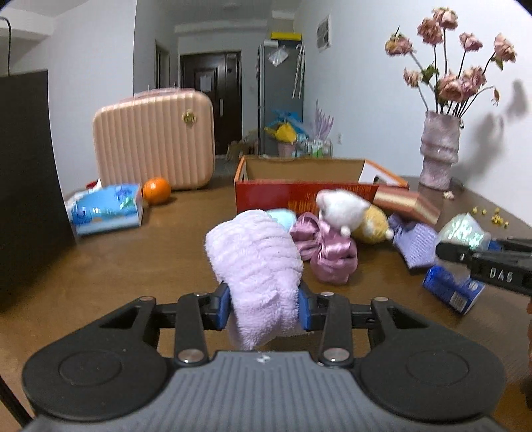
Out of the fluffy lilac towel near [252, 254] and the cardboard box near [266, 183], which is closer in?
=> The fluffy lilac towel.
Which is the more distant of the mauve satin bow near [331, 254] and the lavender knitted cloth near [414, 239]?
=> The lavender knitted cloth.
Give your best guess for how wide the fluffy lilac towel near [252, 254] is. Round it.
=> Around 0.04m.
